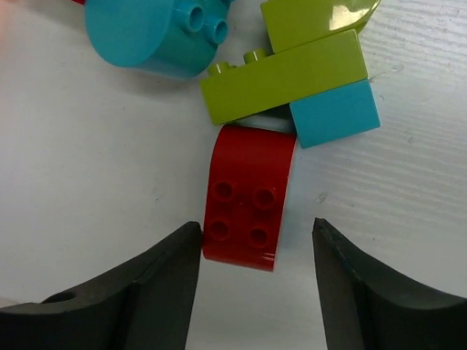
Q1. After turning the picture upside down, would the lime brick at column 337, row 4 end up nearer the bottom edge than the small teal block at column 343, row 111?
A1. yes

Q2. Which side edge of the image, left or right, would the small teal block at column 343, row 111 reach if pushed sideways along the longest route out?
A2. left

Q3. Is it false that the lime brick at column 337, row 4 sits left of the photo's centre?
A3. yes

